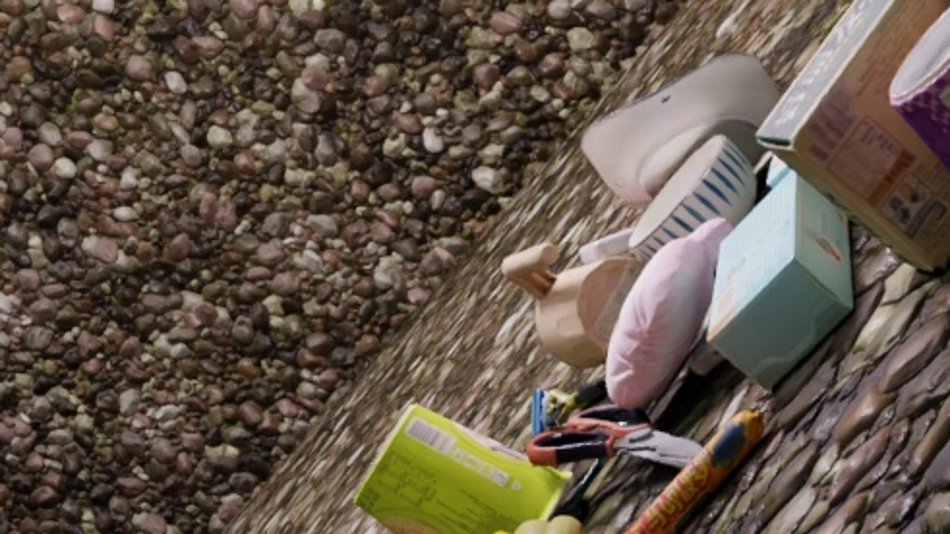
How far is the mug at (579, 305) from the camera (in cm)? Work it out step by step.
Edges: (500, 267), (641, 267)
Physical size across the line of sight ≈ 11.2 cm
Size in the image = 641 - 500 = 141 px
Focal length ≈ 1780 px
Depth = focal length · physical size / size in the image = 1780 · 11.2 / 141 = 141.4 cm
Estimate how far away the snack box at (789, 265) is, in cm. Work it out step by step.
Edges: (839, 208), (715, 353)
Physical size across the line of sight ≈ 11.7 cm
Size in the image = √((839 - 715)² + (353 - 208)²) = 191 px
Depth = focal length · physical size / size in the image = 1780 · 11.7 / 191 = 109.0 cm
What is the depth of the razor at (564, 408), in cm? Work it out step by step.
Edges: (529, 416), (605, 388)
Physical size across the line of sight ≈ 6.5 cm
Size in the image = √((605 - 529)² + (416 - 388)²) = 81 px
Depth = focal length · physical size / size in the image = 1780 · 6.5 / 81 = 142.8 cm
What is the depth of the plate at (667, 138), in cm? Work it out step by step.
Edges: (600, 178), (777, 84)
Physical size across the line of sight ≈ 16.5 cm
Size in the image = √((777 - 600)² + (178 - 84)²) = 200 px
Depth = focal length · physical size / size in the image = 1780 · 16.5 / 200 = 146.8 cm
